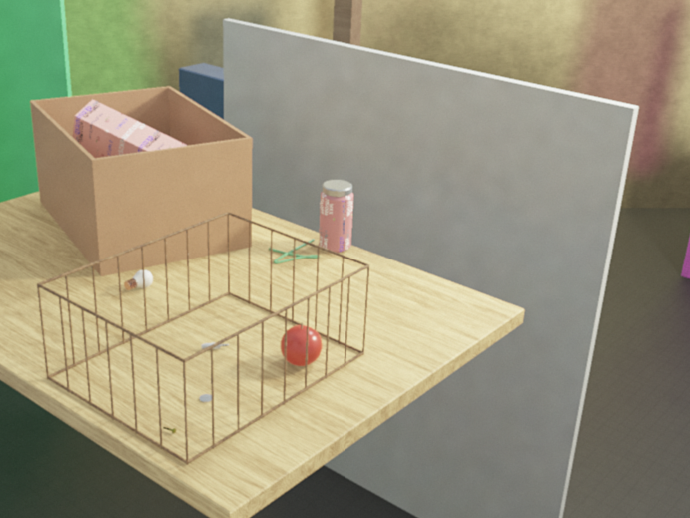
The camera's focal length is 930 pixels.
Input: What is the distance between the camera and the jar at 336,216? Use a full sentence.
Output: Seen from the camera, the jar at 336,216 lies at a depth of 1.75 m.
Input: Farther one, the surface at 216,490 or the bulb at 138,280? Use a full sentence.
Output: Between the surface at 216,490 and the bulb at 138,280, the one lying at greater depth is the bulb at 138,280.
Input: whether the surface at 70,200 is farther from the viewer than the surface at 295,360
Return a boolean.
Output: true
Input: Depth reading at the surface at 187,155? Use a full sentence.
Output: From the lens, the surface at 187,155 is about 1.64 m away.
Input: From where this photo was taken, how far away is the surface at 227,342? Tell me briefly.
Output: The scene depth at the surface at 227,342 is 1.46 m.
Input: Compare the surface at 115,312 with the surface at 58,83: which one is closer to the camera? Use a full sentence.
Output: Checking the surface at 115,312 against the surface at 58,83, the one with less depth is the surface at 115,312.
Input: How far do you reckon the bulb at 138,280 is from the jar at 336,216? Use a full sentence.
Output: Measured point to point, the bulb at 138,280 and the jar at 336,216 are 0.39 m apart.
